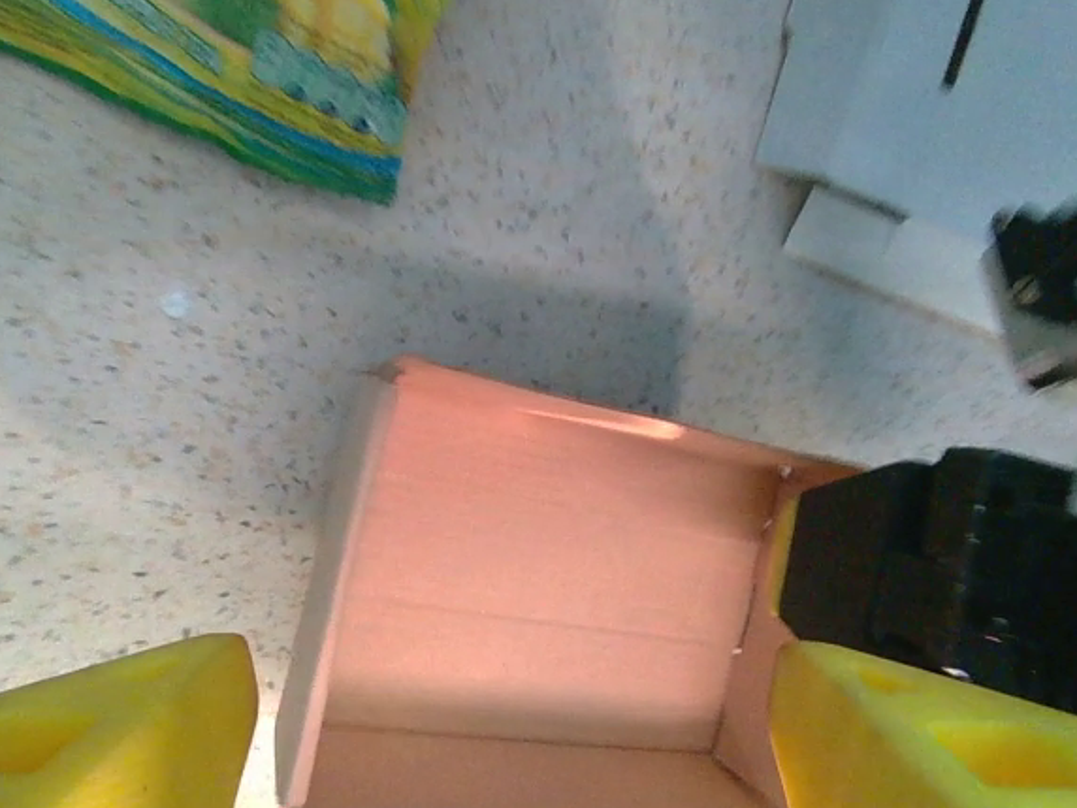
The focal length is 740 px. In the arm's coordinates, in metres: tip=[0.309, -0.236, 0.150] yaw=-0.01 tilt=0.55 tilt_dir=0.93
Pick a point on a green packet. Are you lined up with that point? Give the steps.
Green packet: at (285, 61)
Spot straight below the gripper: (363, 510)
Offset right in the picture ≈ -0.023 m
Offset up in the picture ≈ 0.115 m
Picture right, in the arm's axes = (cos(yaw), sin(yaw)) = (cos(-0.01), sin(-0.01)) = (1.000, -0.010)
Picture up, in the arm's axes = (-sin(yaw), cos(yaw)) = (0.010, 1.000)
Move = offset right · picture right + offset up · picture up = -0.023 · (1.000, -0.010) + 0.115 · (0.010, 1.000) = (-0.022, 0.115) m
Target = tip + move = (0.309, -0.236) + (-0.022, 0.115) = (0.287, -0.121) m
Distance to move = √((-0.022)² + 0.115²) = 0.117 m
Lined up (within 0.02 m)? 0.117 ≥ 0.02, so no
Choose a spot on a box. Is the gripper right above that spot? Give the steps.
Box: at (541, 637)
Spot straight below the gripper: (363, 510)
Offset right in the picture ≈ 0.055 m
Offset up in the picture ≈ -0.043 m
Picture right, in the arm's axes = (cos(yaw), sin(yaw)) = (cos(-0.01), sin(-0.01)) = (1.000, -0.010)
Picture up, in the arm's axes = (-sin(yaw), cos(yaw)) = (0.010, 1.000)
Move = offset right · picture right + offset up · picture up = 0.055 · (1.000, -0.010) + (-0.043) · (0.010, 1.000) = (0.055, -0.044) m
Target = tip + move = (0.309, -0.236) + (0.055, -0.044) = (0.364, -0.280) m
Distance to move = √(0.055² + (-0.044)²) = 0.070 m
Lined up (within 0.02 m)? 0.070 ≥ 0.02, so no
